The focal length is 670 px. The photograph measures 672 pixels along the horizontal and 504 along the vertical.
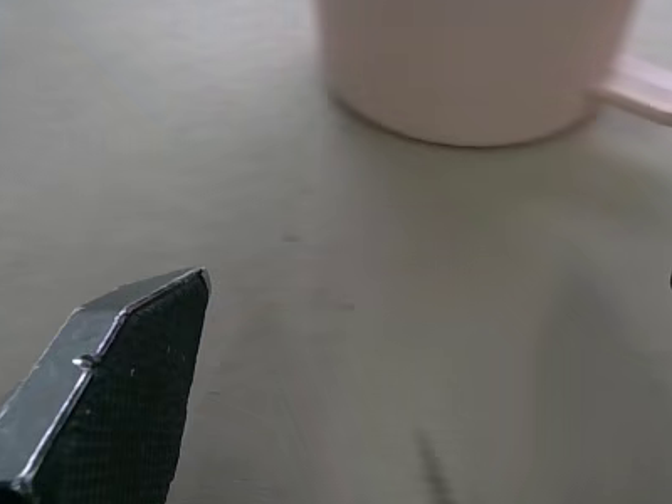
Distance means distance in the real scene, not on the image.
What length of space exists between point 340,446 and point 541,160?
0.08 meters

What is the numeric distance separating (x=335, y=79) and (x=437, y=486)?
0.10 m

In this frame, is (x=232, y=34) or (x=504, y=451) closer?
(x=504, y=451)

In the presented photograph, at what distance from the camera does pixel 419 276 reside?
128mm

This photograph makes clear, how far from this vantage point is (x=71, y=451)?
0.07 meters

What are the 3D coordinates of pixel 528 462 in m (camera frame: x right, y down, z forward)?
(0.030, 0.033, 0.103)

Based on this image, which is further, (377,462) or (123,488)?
(377,462)

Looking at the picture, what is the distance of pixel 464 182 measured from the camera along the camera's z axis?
0.15 metres

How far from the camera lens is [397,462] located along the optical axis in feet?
0.34

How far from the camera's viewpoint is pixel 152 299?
0.278 ft

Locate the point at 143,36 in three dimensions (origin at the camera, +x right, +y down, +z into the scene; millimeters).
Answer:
(-55, -62, 190)

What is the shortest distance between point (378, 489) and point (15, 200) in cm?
10.1

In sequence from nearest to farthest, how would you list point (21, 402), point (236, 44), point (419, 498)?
point (21, 402)
point (419, 498)
point (236, 44)

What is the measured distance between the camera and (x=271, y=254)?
13.3 centimetres

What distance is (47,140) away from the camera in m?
0.16

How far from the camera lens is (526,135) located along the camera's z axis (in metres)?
0.15

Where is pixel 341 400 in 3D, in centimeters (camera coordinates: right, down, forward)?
(0.1, 2.4, 11.0)

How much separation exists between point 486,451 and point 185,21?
151 mm

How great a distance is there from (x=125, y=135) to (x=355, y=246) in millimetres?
67

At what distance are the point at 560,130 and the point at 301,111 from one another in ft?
0.21

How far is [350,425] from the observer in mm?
107

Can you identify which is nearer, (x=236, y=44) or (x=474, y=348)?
(x=474, y=348)

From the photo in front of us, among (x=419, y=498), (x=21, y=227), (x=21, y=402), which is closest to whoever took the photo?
(x=21, y=402)
